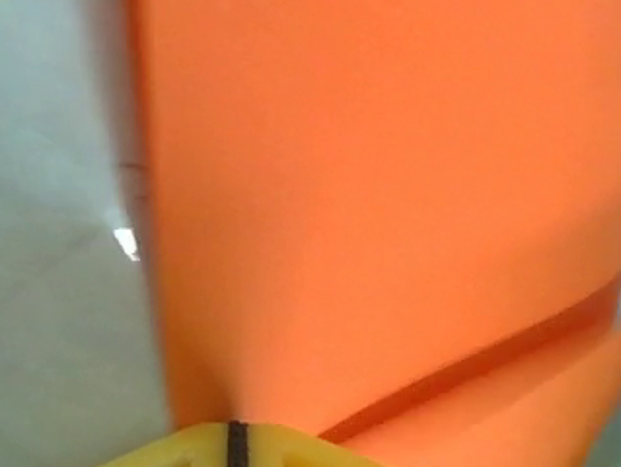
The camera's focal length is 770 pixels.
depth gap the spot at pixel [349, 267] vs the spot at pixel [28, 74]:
3.6 cm
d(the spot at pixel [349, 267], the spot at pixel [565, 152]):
4.8 cm
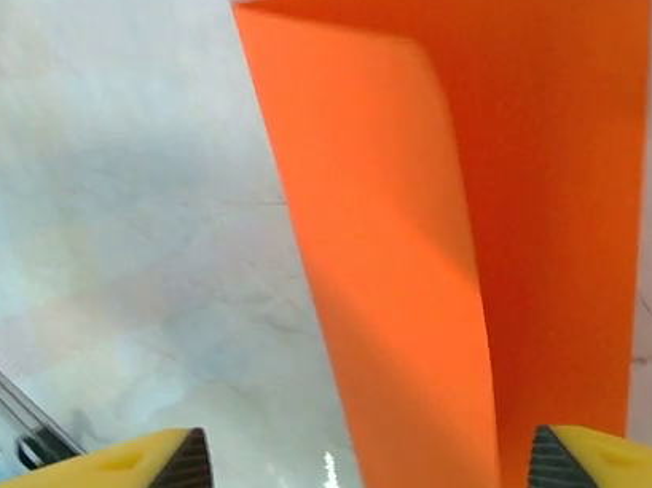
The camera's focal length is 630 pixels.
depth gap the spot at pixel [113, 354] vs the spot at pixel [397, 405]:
19.4 cm
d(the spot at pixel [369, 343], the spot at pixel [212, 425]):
15.5 cm
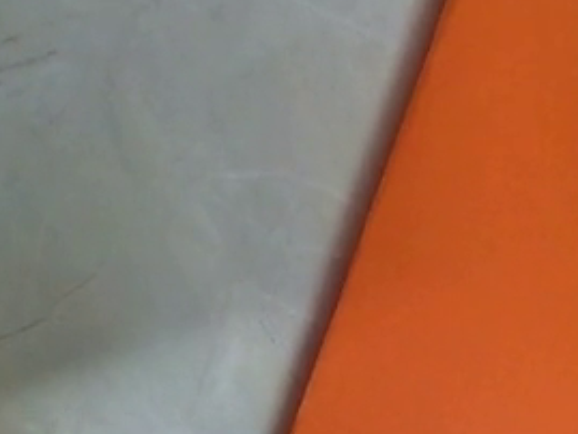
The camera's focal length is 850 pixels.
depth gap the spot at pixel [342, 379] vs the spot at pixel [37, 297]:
3.4 cm
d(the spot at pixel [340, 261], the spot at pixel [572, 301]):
5.7 cm
